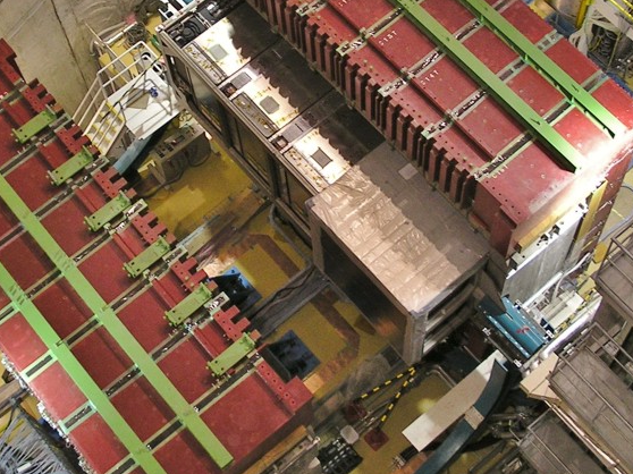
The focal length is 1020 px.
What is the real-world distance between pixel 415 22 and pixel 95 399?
20.9 feet

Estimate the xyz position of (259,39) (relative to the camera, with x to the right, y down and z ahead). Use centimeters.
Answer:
(-85, -294, 1496)

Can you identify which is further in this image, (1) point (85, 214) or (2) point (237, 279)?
(2) point (237, 279)

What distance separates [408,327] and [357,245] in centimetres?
127

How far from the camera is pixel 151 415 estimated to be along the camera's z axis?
12.4m

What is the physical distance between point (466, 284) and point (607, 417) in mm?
3274

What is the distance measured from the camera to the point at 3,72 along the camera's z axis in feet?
45.7

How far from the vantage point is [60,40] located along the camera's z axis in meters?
17.2

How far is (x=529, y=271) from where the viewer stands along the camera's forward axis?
1371cm

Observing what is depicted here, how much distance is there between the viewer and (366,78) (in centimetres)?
1329

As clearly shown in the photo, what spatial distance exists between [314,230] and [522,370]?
330 centimetres

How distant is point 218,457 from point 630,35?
920 cm

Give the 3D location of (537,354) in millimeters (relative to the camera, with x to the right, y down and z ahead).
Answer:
(2884, 1526, 13766)

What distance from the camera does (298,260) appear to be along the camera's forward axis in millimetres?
17019

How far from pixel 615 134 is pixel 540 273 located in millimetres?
2349

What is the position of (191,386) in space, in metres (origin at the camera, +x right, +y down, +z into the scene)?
(-1.54, 1.82, 12.54)

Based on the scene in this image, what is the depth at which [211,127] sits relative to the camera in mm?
16103

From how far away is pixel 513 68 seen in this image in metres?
13.3

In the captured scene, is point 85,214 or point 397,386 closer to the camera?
point 85,214

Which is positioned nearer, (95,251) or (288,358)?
(95,251)

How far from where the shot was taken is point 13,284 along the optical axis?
507 inches
